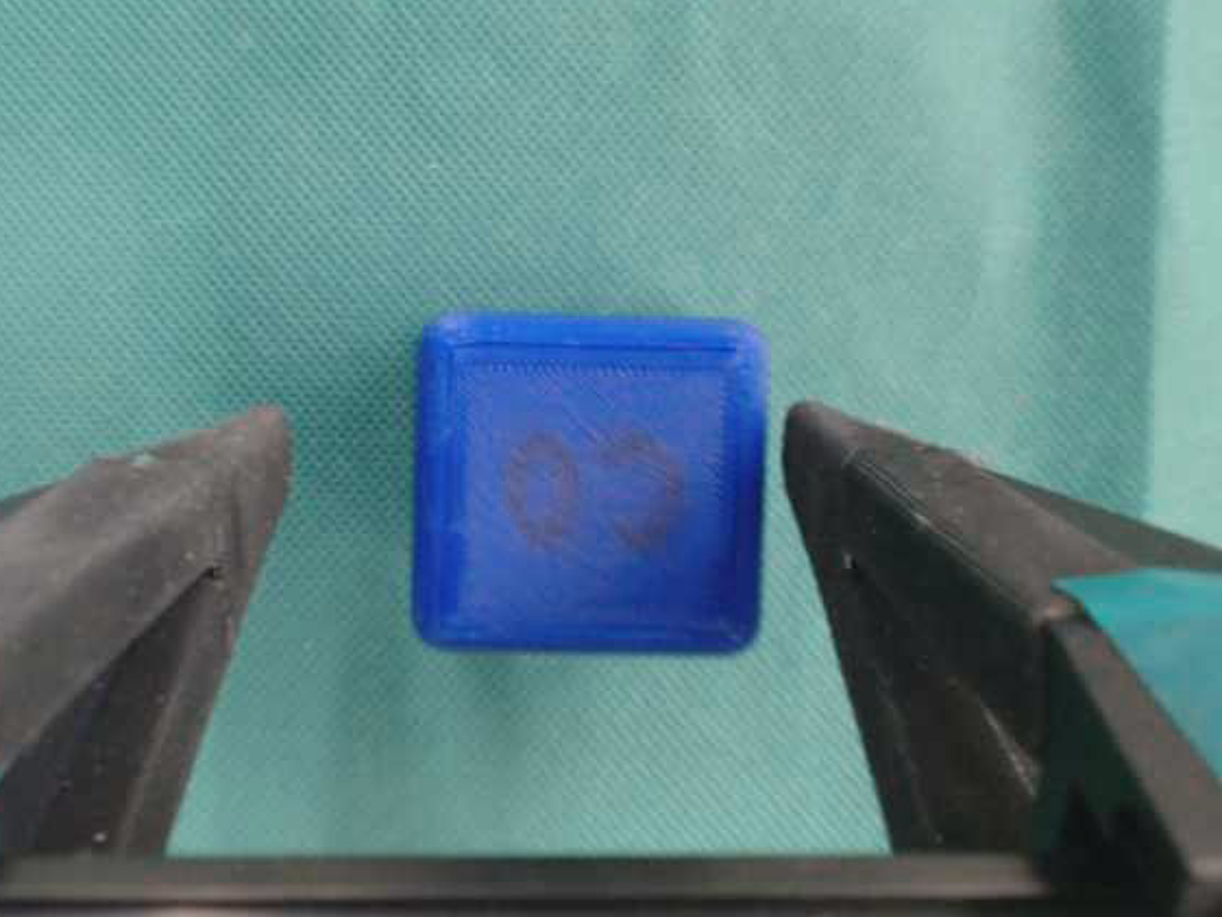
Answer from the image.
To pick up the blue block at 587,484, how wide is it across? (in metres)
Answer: 0.039 metres
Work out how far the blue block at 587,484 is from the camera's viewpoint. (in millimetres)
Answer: 153 millimetres
